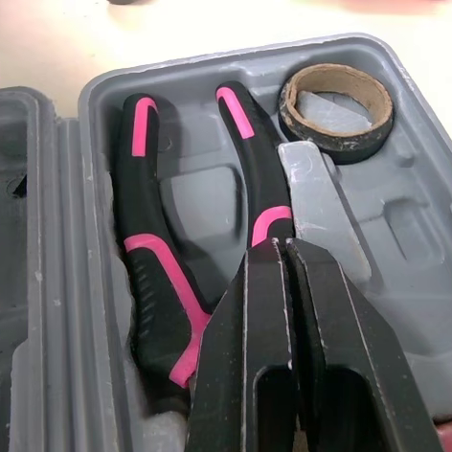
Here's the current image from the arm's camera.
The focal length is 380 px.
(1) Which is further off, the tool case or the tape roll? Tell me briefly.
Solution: The tape roll is further away.
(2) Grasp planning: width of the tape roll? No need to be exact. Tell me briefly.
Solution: About 4 cm, judging by the image.
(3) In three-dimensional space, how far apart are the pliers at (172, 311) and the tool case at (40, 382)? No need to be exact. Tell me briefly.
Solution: Best guess: 4 cm.
